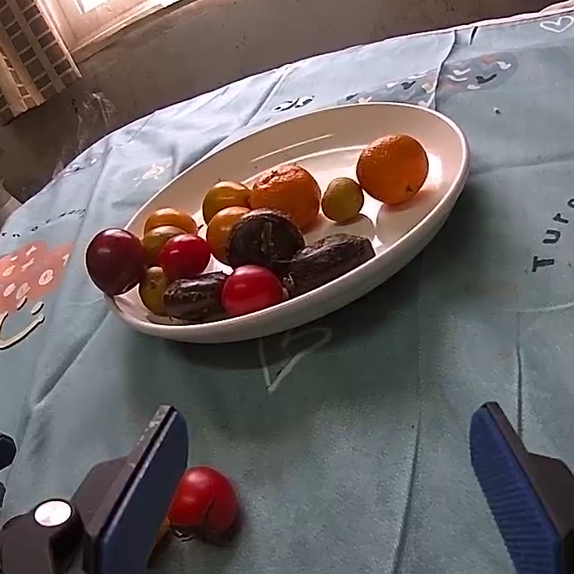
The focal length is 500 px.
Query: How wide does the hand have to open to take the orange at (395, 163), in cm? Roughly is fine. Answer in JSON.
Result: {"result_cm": 4}
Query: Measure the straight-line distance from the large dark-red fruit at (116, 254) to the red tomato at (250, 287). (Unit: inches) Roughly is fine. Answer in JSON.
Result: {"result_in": 4}
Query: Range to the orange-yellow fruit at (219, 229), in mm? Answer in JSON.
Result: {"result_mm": 291}
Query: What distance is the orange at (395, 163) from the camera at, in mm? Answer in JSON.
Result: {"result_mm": 285}
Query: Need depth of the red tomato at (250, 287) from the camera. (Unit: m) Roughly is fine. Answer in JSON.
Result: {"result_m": 0.25}
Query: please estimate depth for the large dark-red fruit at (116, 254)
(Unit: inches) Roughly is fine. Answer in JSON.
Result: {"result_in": 11}
